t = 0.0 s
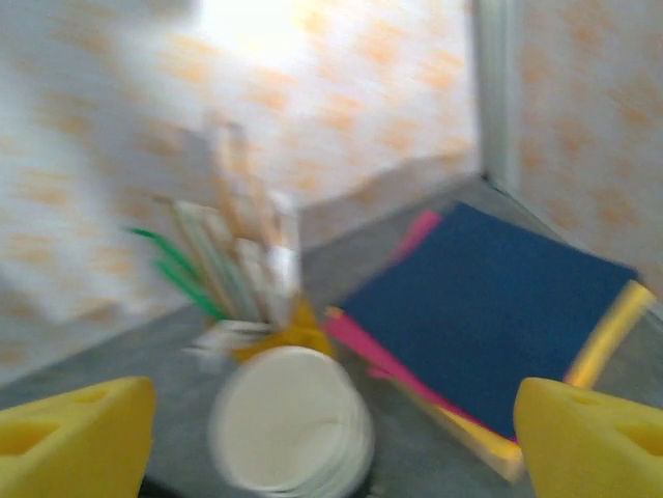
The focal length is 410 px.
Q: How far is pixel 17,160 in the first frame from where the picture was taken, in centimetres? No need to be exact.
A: 44 centimeters
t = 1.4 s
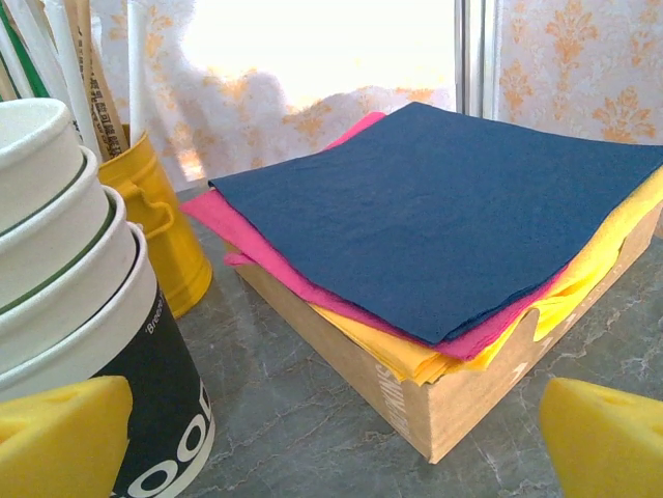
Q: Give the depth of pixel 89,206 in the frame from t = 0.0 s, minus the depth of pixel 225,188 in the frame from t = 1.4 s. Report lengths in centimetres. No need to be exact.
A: 24 centimeters
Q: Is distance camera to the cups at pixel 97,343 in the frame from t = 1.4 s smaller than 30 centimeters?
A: Yes
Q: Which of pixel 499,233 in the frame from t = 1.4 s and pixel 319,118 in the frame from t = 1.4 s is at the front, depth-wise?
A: Pixel 499,233 in the frame from t = 1.4 s
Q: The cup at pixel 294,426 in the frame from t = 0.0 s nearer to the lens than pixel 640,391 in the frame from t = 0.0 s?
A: Yes
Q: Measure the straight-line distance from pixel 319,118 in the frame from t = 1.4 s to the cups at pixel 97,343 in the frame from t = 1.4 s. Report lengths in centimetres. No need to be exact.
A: 41 centimeters
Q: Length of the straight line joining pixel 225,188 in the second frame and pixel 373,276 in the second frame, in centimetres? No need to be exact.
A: 13 centimeters
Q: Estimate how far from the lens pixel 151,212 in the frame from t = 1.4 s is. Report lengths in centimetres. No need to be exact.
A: 24 centimeters
